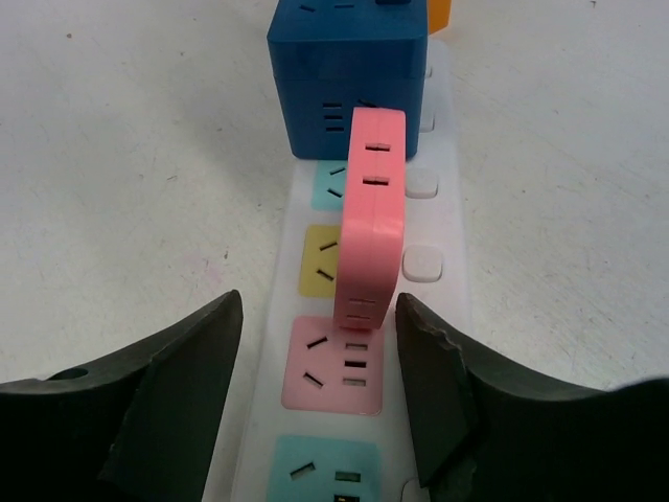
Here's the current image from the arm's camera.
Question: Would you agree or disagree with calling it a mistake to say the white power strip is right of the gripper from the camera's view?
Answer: Disagree.

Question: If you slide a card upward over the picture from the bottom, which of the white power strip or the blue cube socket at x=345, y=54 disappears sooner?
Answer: The white power strip.

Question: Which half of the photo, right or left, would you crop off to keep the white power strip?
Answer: Left.

